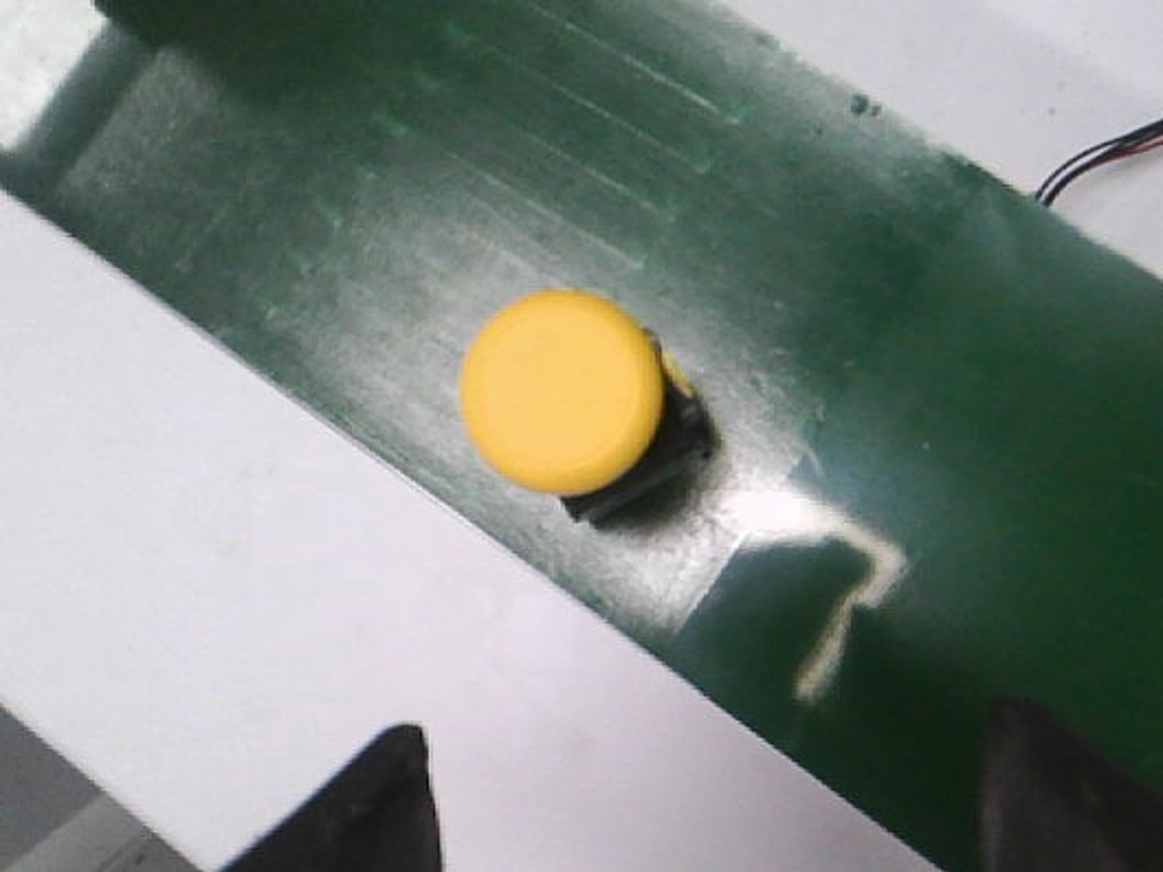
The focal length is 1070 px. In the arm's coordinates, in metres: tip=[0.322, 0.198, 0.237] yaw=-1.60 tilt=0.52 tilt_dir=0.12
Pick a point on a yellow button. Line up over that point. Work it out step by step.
Yellow button: pixel (563, 378)
Where the gripper would land: (764, 729)
Gap right in the picture ≈ -0.029 m
Gap up in the picture ≈ 0.063 m
Picture right, in the arm's axes = (cos(yaw), sin(yaw)) = (cos(-1.60), sin(-1.60)) = (-0.029, -1.000)
Picture up, in the arm's axes = (-sin(yaw), cos(yaw)) = (1.000, -0.029)
Move = gap right × picture right + gap up × picture up = -0.029 × (-0.029, -1.000) + 0.063 × (1.000, -0.029) = (0.064, 0.027) m
Goal = tip + move = (0.322, 0.198) + (0.064, 0.027) = (0.386, 0.225) m
Length of the move = √(0.064² + 0.027²) = 0.069 m
Lined up to begin with (within 0.02 m)? 0.069 ≥ 0.02, so no
